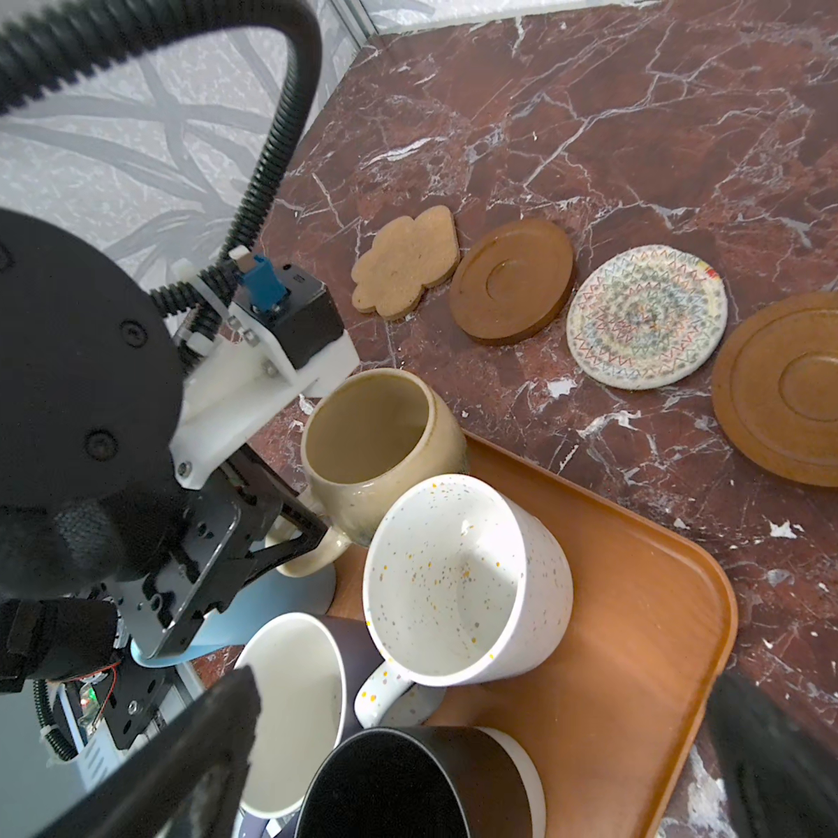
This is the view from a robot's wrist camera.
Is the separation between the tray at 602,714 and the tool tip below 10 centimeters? No.
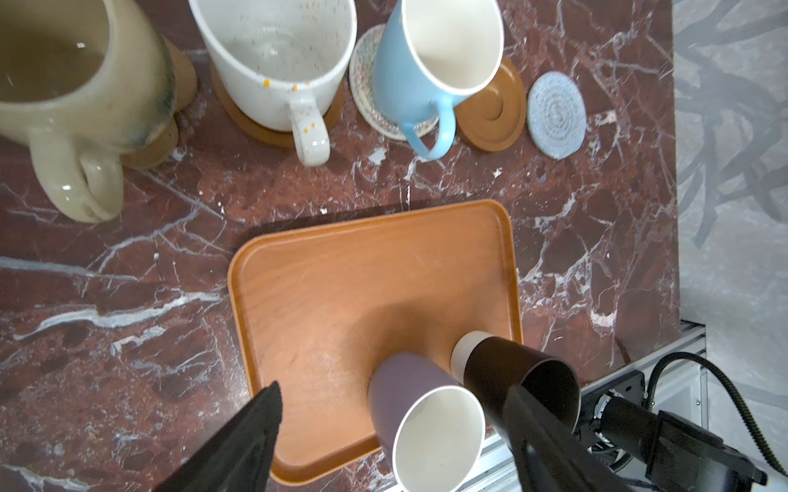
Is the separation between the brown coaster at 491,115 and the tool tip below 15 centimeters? No.
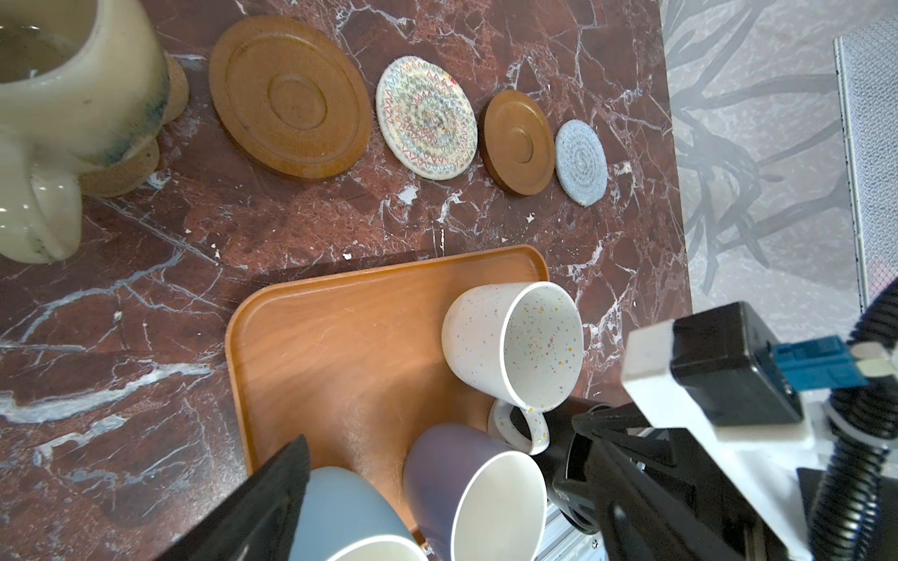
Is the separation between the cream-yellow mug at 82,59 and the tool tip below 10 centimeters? No.
